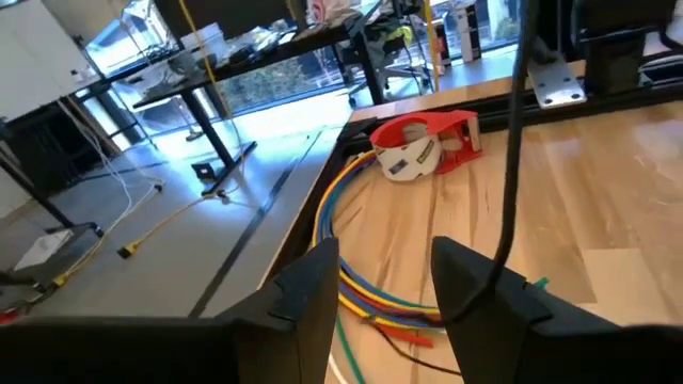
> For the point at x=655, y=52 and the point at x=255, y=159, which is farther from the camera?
the point at x=255, y=159
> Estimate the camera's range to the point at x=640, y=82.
407 millimeters
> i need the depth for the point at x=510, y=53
2755 millimeters
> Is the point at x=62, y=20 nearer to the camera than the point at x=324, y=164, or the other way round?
the point at x=324, y=164
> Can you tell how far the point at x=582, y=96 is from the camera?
425 millimeters
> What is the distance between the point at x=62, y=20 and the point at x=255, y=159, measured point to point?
2512 millimeters
